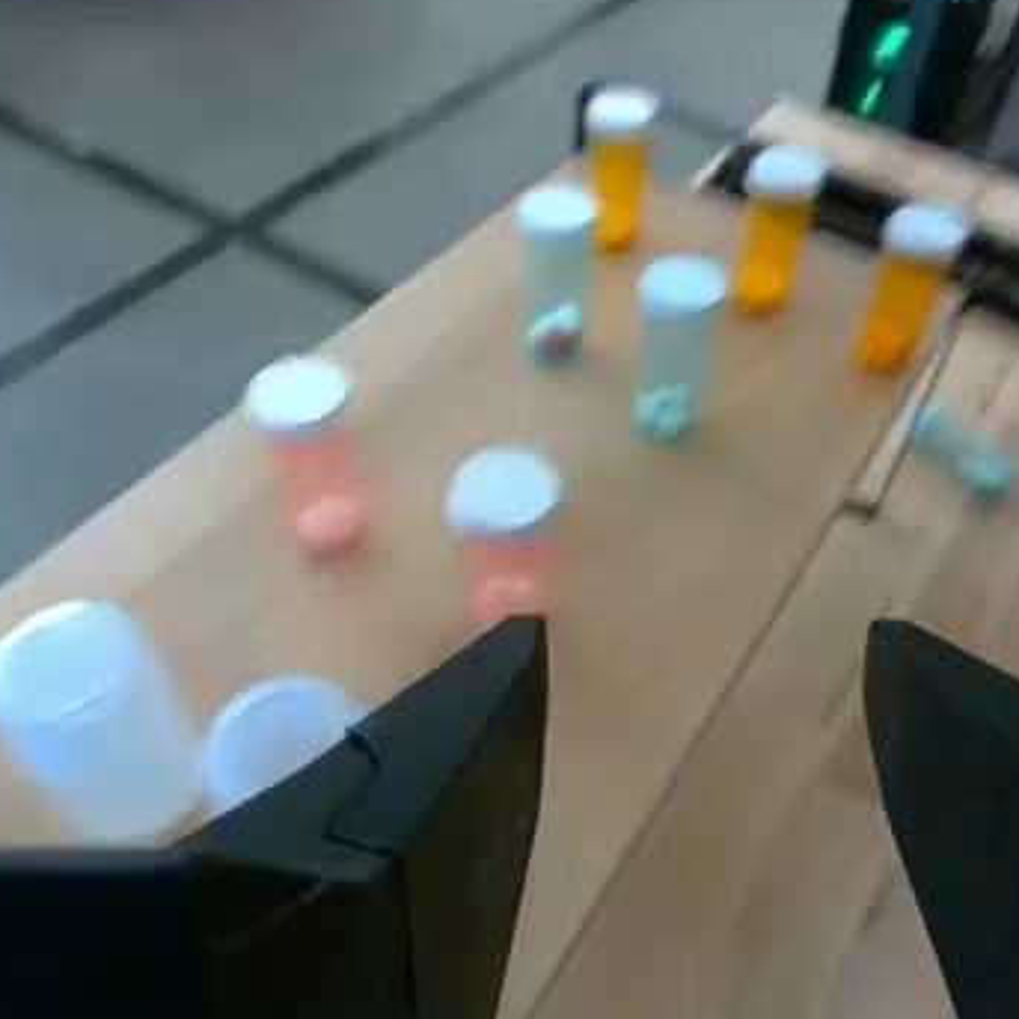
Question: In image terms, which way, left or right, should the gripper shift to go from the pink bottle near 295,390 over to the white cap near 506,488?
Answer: right

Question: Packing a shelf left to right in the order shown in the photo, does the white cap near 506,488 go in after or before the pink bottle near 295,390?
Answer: after

